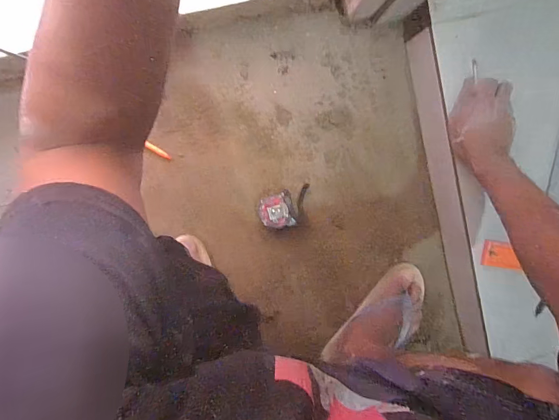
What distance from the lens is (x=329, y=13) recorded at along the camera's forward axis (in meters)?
0.637

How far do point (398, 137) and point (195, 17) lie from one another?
40.6cm

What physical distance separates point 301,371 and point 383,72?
553 mm

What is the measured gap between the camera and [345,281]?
712 mm

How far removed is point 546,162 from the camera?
0.630 m

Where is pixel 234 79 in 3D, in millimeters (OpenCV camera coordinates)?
(-78, -226, 648)

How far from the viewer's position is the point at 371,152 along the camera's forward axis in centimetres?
68.7

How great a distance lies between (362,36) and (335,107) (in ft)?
0.424

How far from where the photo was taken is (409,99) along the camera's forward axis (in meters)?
0.675

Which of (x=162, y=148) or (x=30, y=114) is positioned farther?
(x=162, y=148)

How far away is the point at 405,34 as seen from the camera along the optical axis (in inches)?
26.00

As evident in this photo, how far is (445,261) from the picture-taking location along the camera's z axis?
72.0 cm

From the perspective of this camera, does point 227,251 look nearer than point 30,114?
No

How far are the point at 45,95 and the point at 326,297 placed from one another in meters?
0.588

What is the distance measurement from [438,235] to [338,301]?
0.229 metres

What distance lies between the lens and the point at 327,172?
0.684 meters

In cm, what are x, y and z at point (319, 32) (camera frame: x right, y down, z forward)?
(6.9, -30.8, 64.3)

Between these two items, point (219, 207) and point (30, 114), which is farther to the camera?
point (219, 207)

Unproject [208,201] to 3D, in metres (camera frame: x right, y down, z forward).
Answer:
(-0.130, -0.015, 0.679)

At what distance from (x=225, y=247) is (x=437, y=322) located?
466 millimetres

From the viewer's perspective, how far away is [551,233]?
43.1 centimetres
